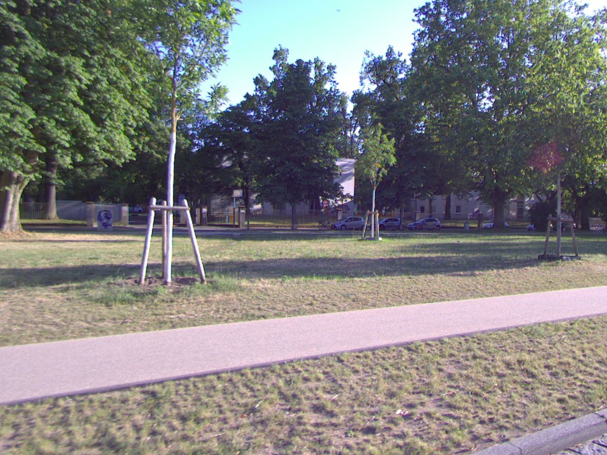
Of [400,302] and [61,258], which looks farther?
[61,258]

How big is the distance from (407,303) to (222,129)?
4994 centimetres

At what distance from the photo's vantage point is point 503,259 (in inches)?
469

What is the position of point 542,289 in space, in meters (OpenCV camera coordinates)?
(4.42, 1.11, 8.22)

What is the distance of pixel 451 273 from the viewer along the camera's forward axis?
9.62m

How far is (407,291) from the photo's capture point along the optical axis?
7.82 meters

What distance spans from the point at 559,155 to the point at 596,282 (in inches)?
166

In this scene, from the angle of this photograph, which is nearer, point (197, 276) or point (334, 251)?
point (197, 276)

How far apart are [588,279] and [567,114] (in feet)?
16.4

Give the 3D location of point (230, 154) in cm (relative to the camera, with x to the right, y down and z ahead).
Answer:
(-810, -800, 5338)

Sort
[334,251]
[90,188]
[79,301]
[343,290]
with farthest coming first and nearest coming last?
1. [90,188]
2. [334,251]
3. [343,290]
4. [79,301]

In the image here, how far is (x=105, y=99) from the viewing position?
18949mm

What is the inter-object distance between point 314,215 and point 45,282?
49.3m

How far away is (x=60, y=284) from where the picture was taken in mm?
7433

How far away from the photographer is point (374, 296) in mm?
7468

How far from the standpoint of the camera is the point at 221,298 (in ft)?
22.8

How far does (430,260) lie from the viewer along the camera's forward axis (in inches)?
482

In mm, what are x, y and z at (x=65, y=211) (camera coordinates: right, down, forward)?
(-23286, -1595, 48215)

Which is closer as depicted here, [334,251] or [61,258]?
[61,258]

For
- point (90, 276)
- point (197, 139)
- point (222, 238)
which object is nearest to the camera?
point (90, 276)

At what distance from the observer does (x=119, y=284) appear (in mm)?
7104

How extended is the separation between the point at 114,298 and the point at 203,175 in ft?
181

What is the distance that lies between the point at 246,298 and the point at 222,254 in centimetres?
667
